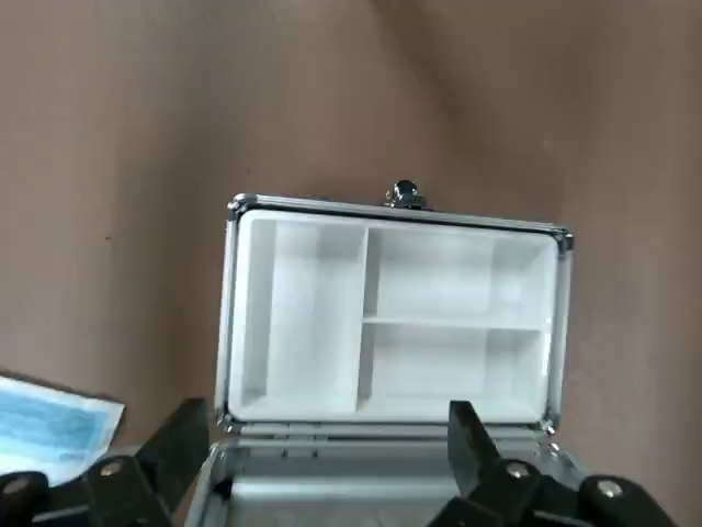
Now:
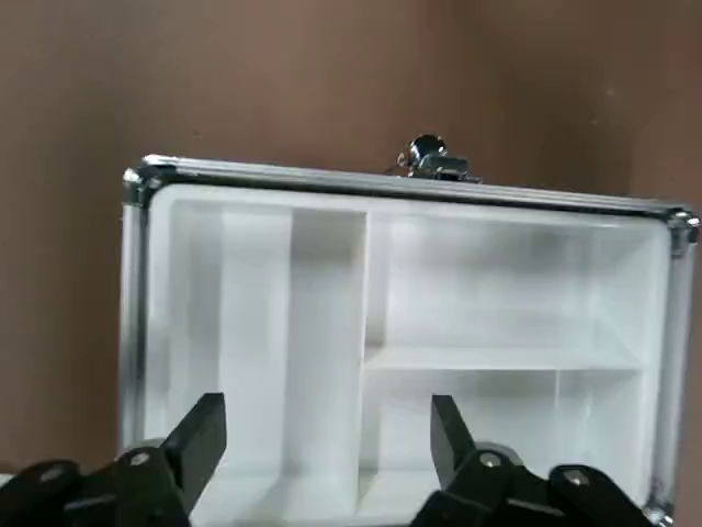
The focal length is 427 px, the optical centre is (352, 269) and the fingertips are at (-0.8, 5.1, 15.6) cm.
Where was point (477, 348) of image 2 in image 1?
[435, 317]
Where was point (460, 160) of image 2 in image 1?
[423, 197]
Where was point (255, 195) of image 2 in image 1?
[301, 217]
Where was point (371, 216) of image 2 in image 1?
[368, 230]
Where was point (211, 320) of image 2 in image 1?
[268, 298]
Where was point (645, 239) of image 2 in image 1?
[542, 247]
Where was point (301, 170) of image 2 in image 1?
[326, 202]
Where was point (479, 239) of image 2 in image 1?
[435, 245]
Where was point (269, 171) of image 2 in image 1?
[309, 203]
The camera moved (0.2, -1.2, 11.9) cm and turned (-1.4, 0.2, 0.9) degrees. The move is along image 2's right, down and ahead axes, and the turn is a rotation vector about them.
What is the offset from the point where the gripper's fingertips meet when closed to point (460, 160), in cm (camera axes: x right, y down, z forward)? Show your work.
Match in image 1: (423, 197)
Lens distortion: small
With the camera's turn undone = (423, 197) rotated by (1.4, -0.2, -0.9) degrees = (421, 185)
Shift in x = 421 - 460 = -39 px
Pixels from centre = 421 - 352 = 69 px
Depth = (focal length * move right - pixels from centre * move ahead) / shift = (427 * 0.2 - 69 * 11.9) / (-39) = (85.4 - 821.1) / (-39) = -735.7 / (-39) = 18.9 cm
Right of the camera = (x - centre x) * depth / focal length = (460 - 352) * 18.9 / 427 = 4.8 cm
Down from the camera = (y - centre y) * depth / focal length = (160 - 269) * 18.9 / 427 = -4.8 cm
From the fingertips = (right, down, depth) - fingertips = (4.8, -4.8, 18.9) - (-0.8, 5.1, 15.6) = (5.6, -9.9, 3.3) cm
Between the fingers? no
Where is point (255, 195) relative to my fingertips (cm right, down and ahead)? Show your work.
Match in image 1: (301, 217)
Lens distortion: small
With the camera's turn undone = (301, 217) rotated by (1.4, -0.2, -0.9) degrees = (298, 207)
Shift in x = 298 - 255 = 43 px
Pixels from centre = 298 - 352 = -54 px
Depth = (focal length * move right - pixels from centre * move ahead) / shift = (427 * 0.2 - (-54) * 11.9) / 43 = (85.4 - (-642.6)) / 43 = 728 / 43 = 16.9 cm
Right of the camera = (x - centre x) * depth / focal length = (255 - 352) * 16.9 / 427 = -3.8 cm
Down from the camera = (y - centre y) * depth / focal length = (195 - 269) * 16.9 / 427 = -2.9 cm
From the fingertips = (right, down, depth) - fingertips = (-3.8, -2.9, 16.9) - (-0.8, 5.1, 15.6) = (-3.0, -8.0, 1.3) cm
Between the fingers? no
